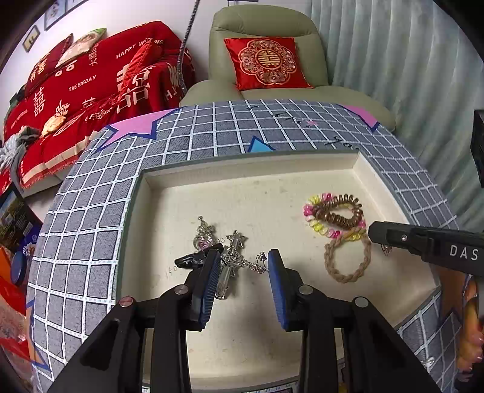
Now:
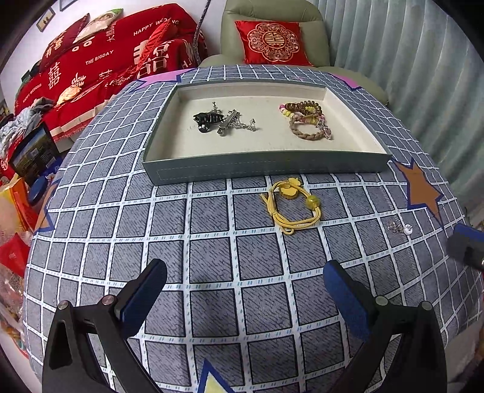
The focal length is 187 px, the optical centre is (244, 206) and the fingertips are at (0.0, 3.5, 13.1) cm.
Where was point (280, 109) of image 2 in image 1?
[306, 216]
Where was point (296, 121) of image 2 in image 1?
[331, 243]
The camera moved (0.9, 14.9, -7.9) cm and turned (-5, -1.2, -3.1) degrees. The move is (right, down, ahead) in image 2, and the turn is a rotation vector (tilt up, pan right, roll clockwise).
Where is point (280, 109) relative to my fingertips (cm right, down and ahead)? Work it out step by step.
In image 1: (306, 216)
Lens distortion: too large to triangulate
Estimated depth ≈ 26.0 cm
Right of the camera ≈ 5.7 cm
Down from the camera ≈ -15.3 cm
Offset = (right, down, depth) - fingertips = (5.7, -15.3, 26.0) - (0.0, 3.5, 13.1) = (5.7, -18.8, 12.9) cm
Between the fingers? no
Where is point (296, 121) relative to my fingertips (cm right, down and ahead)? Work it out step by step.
In image 1: (331, 243)
Lens distortion: too large to triangulate
Estimated depth ≈ 24.2 cm
Right of the camera ≈ 7.6 cm
Down from the camera ≈ -12.4 cm
Offset = (right, down, depth) - fingertips = (7.6, -12.4, 24.2) - (0.0, 3.5, 13.1) = (7.6, -15.9, 11.1) cm
Between the fingers? no
